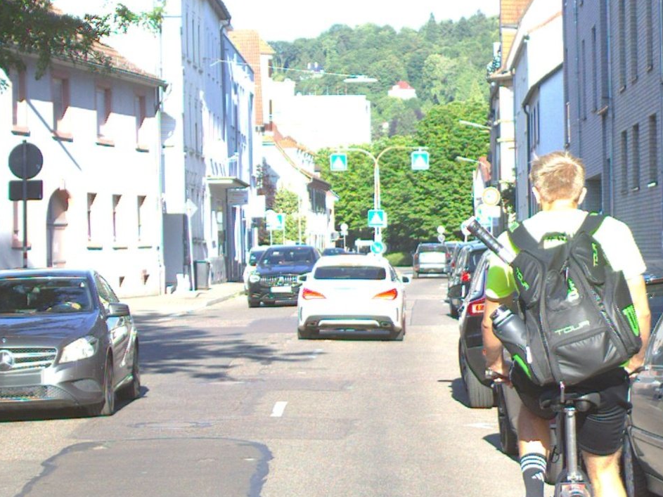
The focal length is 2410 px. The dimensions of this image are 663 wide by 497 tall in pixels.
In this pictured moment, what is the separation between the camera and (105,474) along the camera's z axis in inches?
660

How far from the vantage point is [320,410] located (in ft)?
76.2

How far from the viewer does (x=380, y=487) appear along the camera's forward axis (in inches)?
617

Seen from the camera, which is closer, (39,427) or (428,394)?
(39,427)

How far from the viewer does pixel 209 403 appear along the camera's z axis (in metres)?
24.2

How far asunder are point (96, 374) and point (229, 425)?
2127 millimetres

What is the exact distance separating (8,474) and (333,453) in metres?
2.73

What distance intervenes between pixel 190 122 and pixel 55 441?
59.0 m

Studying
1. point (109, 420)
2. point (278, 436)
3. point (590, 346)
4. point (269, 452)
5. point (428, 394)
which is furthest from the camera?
point (428, 394)

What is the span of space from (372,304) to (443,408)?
596 inches

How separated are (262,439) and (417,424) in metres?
2.39

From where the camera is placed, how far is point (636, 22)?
5050 centimetres

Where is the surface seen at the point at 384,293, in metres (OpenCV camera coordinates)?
(0.86, 0.73, 39.17)

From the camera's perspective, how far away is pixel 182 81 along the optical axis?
78.3 m

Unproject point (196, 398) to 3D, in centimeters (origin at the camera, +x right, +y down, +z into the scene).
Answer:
(-140, 154, 2495)

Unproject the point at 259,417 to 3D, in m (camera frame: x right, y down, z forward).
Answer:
(-0.65, 1.52, 21.80)

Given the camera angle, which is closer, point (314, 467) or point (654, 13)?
point (314, 467)

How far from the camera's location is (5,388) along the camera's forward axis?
74.3ft

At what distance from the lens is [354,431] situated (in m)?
20.5

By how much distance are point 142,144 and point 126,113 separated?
147 centimetres

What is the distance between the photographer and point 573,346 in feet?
25.5

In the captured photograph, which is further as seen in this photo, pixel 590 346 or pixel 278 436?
pixel 278 436

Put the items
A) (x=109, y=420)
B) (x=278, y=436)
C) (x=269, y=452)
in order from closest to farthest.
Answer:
(x=269, y=452)
(x=278, y=436)
(x=109, y=420)
